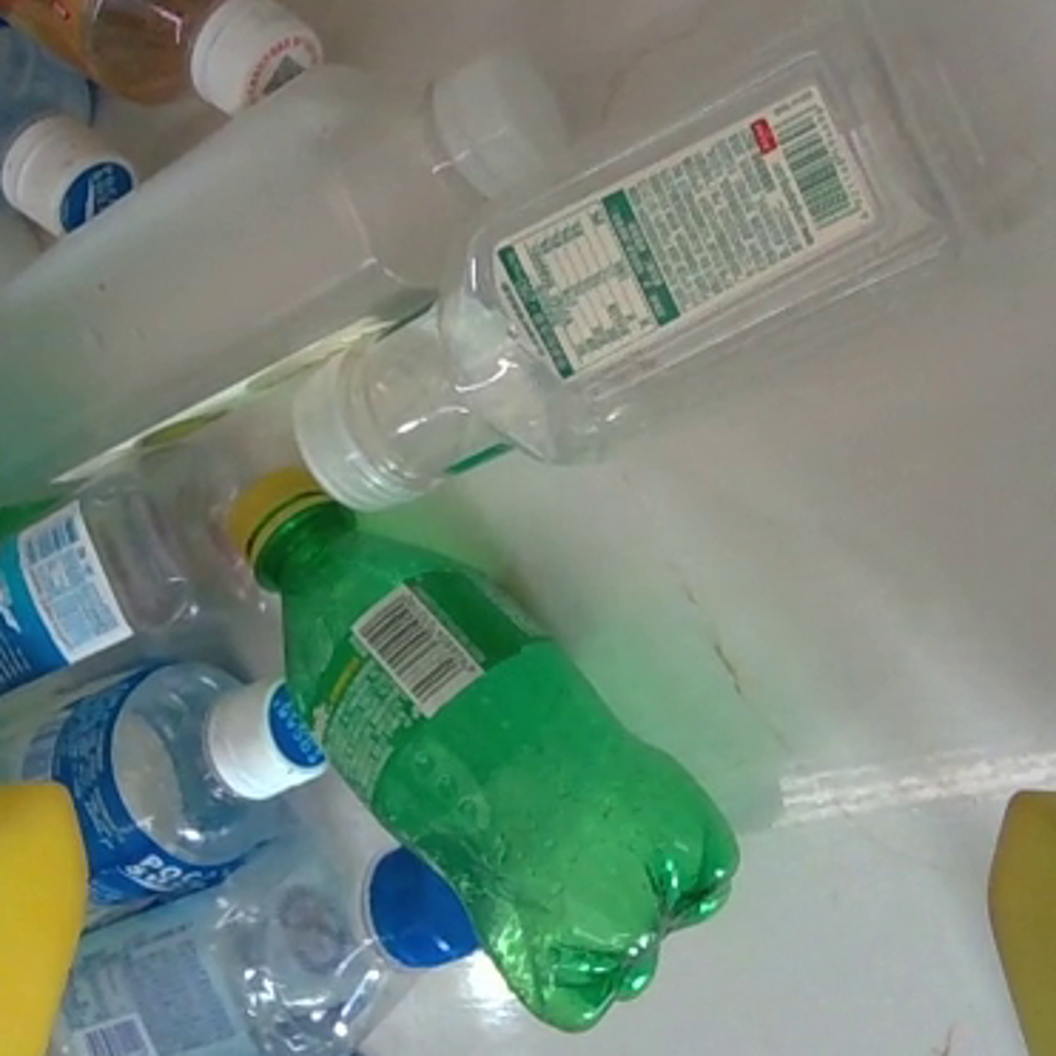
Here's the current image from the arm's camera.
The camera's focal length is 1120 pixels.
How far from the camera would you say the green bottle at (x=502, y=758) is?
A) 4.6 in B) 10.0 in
B
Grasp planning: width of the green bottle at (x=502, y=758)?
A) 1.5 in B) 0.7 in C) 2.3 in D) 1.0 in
C
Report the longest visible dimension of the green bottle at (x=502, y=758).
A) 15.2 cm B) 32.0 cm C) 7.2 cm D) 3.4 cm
A
